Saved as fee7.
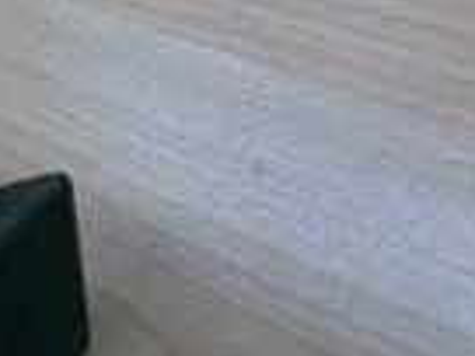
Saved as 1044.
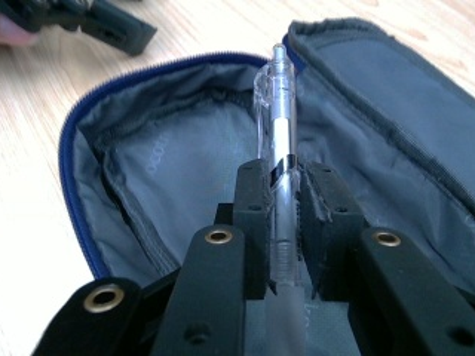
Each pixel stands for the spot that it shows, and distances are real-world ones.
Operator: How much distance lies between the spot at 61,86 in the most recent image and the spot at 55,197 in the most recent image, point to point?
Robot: 3.1 inches
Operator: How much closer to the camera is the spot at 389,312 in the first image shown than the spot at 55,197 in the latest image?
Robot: 2.9 inches
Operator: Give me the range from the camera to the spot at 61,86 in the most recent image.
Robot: 8.3 inches
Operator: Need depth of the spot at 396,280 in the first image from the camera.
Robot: 4.0 inches
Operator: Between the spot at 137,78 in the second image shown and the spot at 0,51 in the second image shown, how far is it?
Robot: 5.6 inches
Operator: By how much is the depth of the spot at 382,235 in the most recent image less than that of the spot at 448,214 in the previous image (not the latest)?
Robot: 1.3 inches
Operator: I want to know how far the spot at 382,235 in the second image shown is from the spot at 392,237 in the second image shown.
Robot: 0.1 inches
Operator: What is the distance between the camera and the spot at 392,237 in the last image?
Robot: 2.8 inches
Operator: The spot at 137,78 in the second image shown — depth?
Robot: 5.9 inches
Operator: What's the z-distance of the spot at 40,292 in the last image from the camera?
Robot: 5.9 inches
